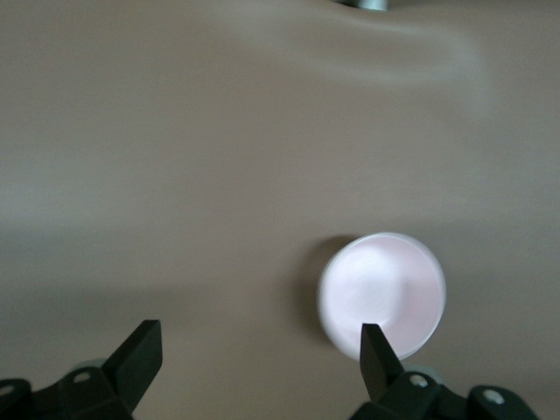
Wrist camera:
- For alignment with the white bowl located at (383,280), what lateral step should the arm take? Report lengths in mm. Count left as positive.
= -116
- Guess how far the white bowl located at (383,280) is from the lens. Report lengths in mm.
= 355
